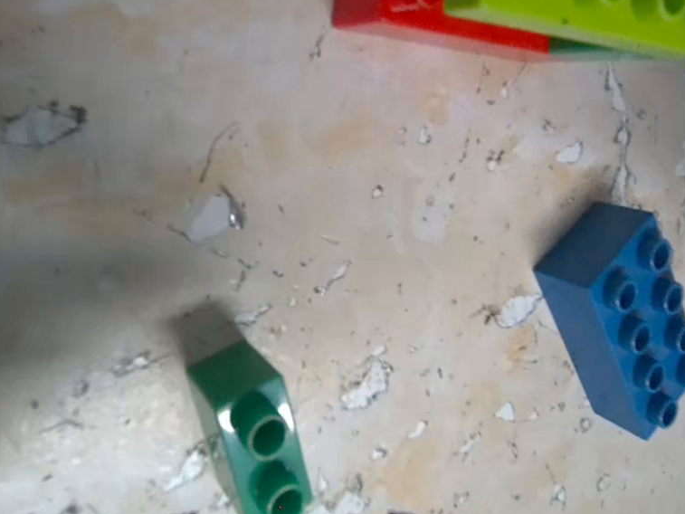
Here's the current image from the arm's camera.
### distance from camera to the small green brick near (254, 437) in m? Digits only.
0.123

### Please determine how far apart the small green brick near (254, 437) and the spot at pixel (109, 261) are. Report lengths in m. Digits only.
0.044

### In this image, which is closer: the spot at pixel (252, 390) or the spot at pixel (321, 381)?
spot at pixel (252, 390)

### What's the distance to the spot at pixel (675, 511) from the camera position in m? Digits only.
0.258

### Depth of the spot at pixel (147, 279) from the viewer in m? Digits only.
0.126

